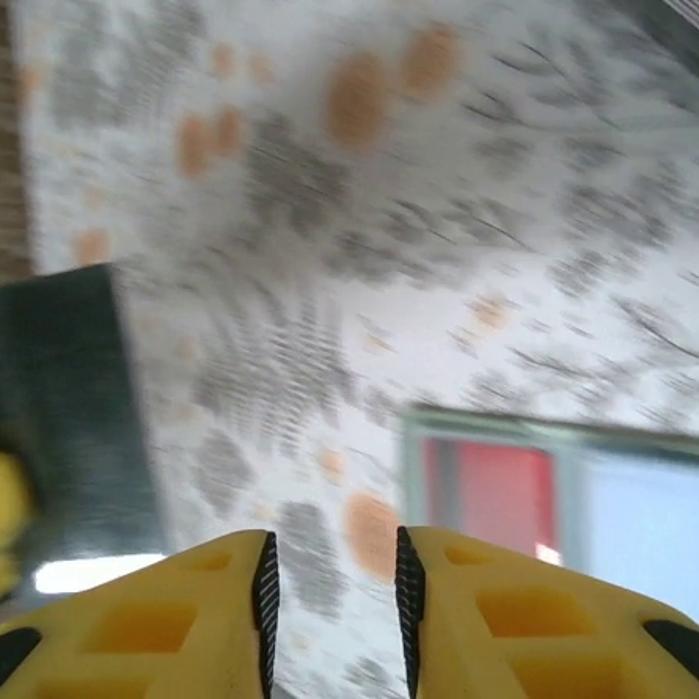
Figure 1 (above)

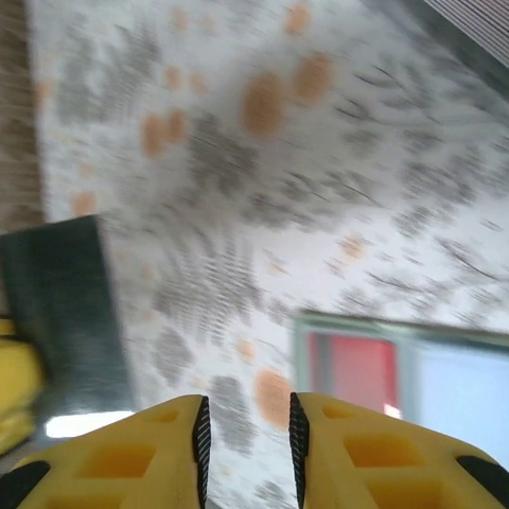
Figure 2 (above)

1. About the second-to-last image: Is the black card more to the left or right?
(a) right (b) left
b
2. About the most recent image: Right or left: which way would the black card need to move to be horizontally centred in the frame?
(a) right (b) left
a
